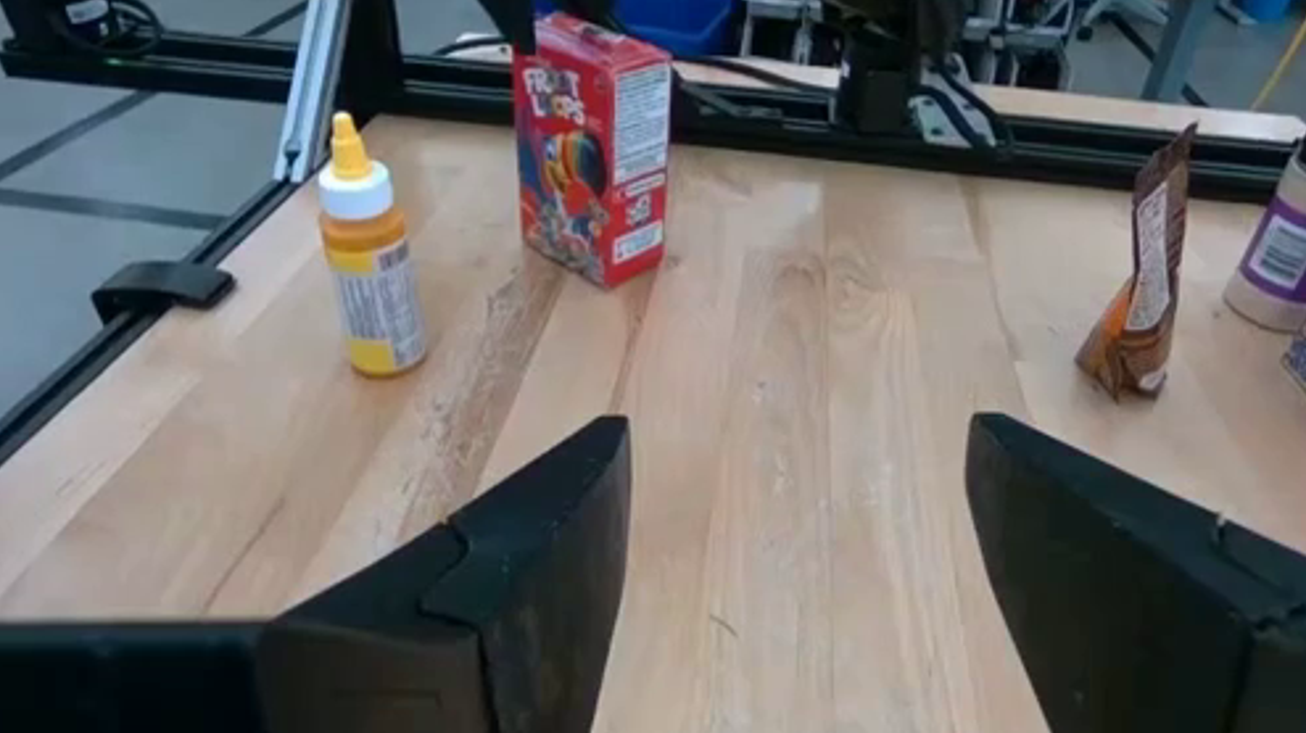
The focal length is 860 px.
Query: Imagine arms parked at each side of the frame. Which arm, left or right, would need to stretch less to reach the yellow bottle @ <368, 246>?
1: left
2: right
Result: 1
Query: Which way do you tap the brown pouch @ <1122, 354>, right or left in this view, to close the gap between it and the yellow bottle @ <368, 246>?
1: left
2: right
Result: 1
